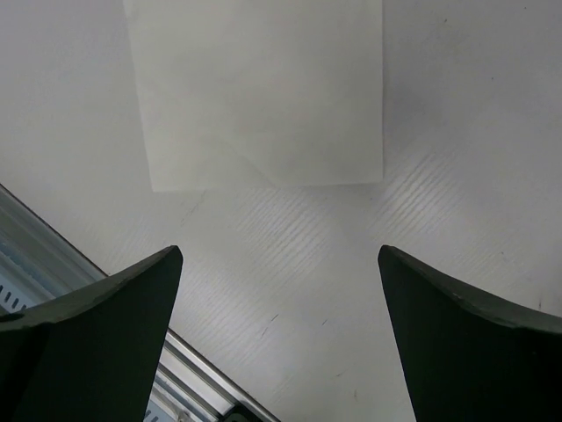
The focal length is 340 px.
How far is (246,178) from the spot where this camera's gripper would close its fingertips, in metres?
0.152

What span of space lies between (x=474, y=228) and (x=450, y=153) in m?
0.061

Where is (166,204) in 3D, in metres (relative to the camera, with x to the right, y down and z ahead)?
(-0.106, -0.010, 0.313)

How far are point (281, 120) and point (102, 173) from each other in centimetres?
17.8

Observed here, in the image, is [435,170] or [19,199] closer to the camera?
[435,170]

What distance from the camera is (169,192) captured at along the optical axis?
0.309m

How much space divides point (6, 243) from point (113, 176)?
16.0 cm

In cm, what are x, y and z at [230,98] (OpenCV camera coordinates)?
(-4.1, -9.5, 27.5)

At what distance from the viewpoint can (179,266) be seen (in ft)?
0.483

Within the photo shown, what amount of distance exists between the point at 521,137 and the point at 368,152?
106mm

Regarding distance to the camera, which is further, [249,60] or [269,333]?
[269,333]

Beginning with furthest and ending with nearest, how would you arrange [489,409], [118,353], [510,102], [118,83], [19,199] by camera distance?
[19,199], [118,83], [510,102], [118,353], [489,409]

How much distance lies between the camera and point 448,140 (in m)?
0.251

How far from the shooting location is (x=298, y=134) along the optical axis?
271mm

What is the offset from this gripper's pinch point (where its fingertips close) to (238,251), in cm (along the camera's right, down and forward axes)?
(-3.8, 1.5, 16.1)

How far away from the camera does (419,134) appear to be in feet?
0.833

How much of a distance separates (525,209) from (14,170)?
18.07 inches

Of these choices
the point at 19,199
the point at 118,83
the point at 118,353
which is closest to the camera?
the point at 118,353

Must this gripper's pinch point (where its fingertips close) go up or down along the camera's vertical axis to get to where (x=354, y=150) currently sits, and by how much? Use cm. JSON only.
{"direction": "up", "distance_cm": 6.8}

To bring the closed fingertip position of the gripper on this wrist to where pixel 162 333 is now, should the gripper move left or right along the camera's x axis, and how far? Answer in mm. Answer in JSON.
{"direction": "left", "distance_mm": 44}

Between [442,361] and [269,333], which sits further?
[269,333]

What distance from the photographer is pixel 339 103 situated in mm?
259

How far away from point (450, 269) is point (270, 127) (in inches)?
7.30

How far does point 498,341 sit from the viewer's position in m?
0.069

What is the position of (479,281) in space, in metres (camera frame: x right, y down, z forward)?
(0.158, 0.053, 0.273)

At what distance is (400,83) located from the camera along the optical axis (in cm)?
24.7

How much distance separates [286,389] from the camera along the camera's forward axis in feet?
1.114
